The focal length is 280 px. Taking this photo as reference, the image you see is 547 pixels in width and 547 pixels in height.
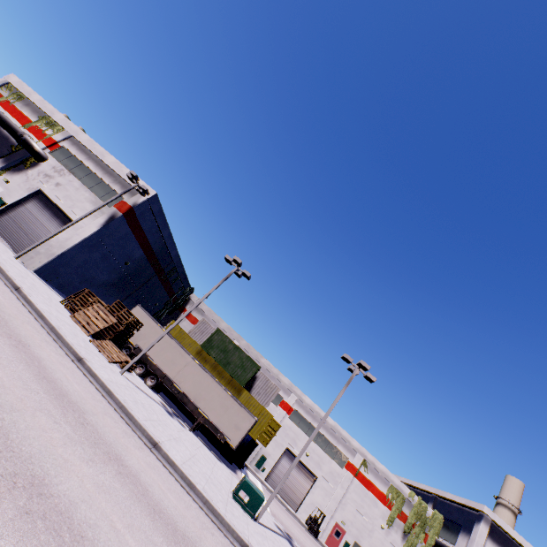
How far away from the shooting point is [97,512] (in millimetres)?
5601

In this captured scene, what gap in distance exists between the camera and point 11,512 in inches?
161

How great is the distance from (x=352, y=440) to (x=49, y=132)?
48.9m

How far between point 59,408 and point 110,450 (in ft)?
6.07

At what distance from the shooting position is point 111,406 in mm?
11475

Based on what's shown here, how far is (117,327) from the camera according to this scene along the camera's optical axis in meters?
19.8

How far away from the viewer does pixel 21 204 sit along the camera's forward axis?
77.8 feet

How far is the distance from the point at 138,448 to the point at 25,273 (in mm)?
14496

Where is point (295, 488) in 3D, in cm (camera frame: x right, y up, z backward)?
(271, -2637, -3468)

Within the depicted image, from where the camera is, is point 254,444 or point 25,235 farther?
point 254,444

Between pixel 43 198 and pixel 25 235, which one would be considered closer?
pixel 25 235

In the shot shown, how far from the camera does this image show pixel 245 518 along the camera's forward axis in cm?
1294

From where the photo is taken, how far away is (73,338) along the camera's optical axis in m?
14.3

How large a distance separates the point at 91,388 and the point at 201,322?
75.3 feet

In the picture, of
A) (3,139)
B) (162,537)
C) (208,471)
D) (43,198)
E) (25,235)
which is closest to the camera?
(162,537)

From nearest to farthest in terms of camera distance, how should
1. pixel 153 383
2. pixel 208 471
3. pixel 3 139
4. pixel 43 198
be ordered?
pixel 208 471 < pixel 153 383 < pixel 43 198 < pixel 3 139

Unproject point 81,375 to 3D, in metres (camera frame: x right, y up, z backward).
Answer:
(-7.85, -4.17, -11.67)

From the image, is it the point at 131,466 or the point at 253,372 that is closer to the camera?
the point at 131,466

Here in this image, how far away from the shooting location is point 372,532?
33.2 meters

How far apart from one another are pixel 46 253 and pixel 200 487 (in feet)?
65.9

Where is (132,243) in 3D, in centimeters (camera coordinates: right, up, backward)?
(-1343, 285, -2718)

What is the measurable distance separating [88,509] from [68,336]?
10.6 meters

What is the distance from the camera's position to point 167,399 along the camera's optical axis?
25820 millimetres
